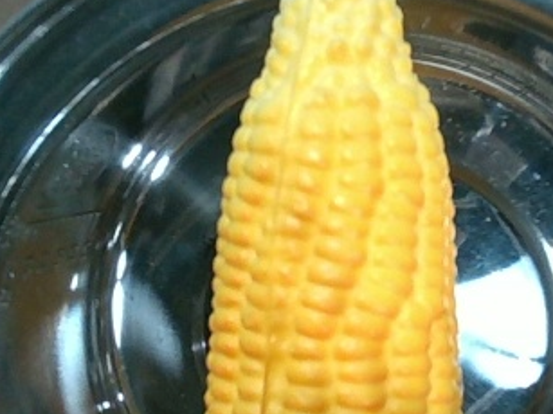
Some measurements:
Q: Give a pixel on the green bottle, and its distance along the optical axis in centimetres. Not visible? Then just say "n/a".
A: n/a
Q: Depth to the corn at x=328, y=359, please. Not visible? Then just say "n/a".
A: 10.9 cm.
